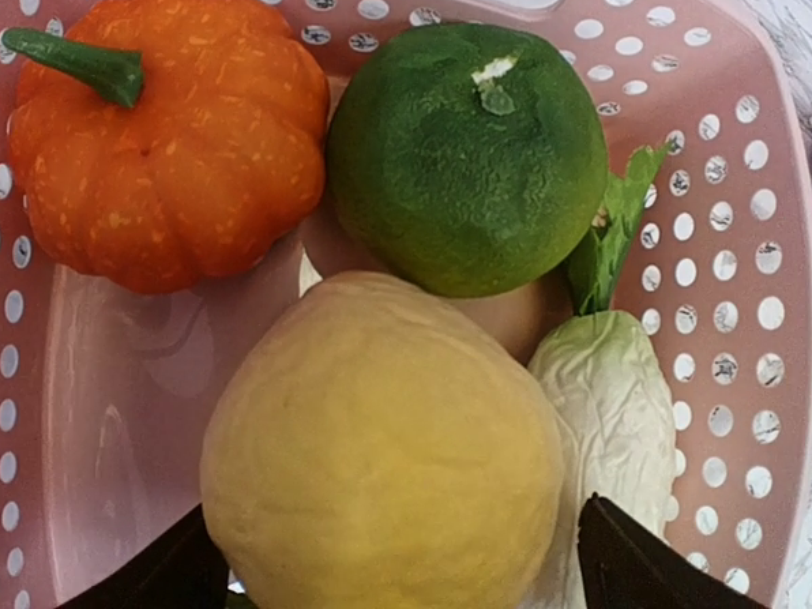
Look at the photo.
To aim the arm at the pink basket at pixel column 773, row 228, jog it 9.8 cm right and 6.4 cm up.
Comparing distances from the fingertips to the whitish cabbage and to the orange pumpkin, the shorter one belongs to the whitish cabbage.
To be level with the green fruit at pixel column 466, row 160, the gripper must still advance 3.1 cm.
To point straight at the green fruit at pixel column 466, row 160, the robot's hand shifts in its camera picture up.
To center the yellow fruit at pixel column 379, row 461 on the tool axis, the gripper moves 0.4 cm left and 3.5 cm up.
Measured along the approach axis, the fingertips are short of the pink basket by 2.9 cm.
